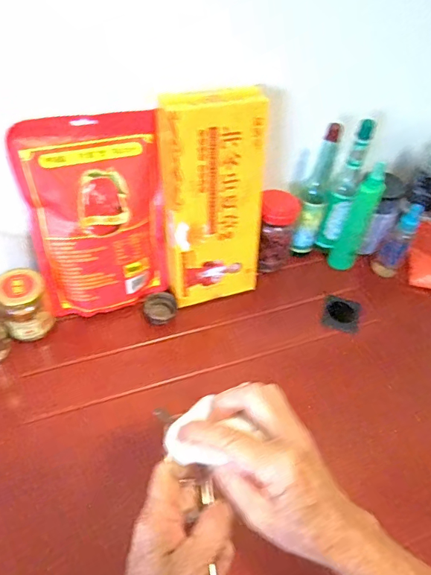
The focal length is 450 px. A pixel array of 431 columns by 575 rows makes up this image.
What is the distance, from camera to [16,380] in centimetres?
65.1

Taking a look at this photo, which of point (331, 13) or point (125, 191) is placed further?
point (331, 13)

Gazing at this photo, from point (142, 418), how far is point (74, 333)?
0.566 ft

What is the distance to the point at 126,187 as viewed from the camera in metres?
0.603

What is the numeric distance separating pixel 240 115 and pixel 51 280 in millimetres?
345

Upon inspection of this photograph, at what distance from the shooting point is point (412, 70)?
28.14 inches

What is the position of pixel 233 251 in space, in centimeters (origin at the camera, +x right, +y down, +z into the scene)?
(2.7, -5.5, 68.1)

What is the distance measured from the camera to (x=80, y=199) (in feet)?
1.891

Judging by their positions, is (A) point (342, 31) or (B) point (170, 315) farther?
(A) point (342, 31)

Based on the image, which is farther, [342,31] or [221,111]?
[342,31]

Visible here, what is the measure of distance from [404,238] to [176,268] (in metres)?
0.377

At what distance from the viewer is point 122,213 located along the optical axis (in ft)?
2.000

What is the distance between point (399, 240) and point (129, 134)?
464 mm

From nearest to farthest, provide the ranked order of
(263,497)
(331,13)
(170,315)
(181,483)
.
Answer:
(263,497)
(181,483)
(170,315)
(331,13)

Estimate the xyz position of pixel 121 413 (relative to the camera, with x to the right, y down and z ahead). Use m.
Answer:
(-0.143, 0.192, 0.680)

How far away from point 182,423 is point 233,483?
54 millimetres

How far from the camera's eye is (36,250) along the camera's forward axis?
0.616 metres

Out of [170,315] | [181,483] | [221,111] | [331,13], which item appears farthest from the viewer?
[331,13]

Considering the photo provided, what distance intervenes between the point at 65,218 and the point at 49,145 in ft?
0.300

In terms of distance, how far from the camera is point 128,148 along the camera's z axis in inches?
23.12

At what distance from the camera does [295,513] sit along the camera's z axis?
281mm

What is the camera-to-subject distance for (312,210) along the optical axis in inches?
28.45

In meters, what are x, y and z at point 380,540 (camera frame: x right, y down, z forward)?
(0.108, 0.167, 0.294)
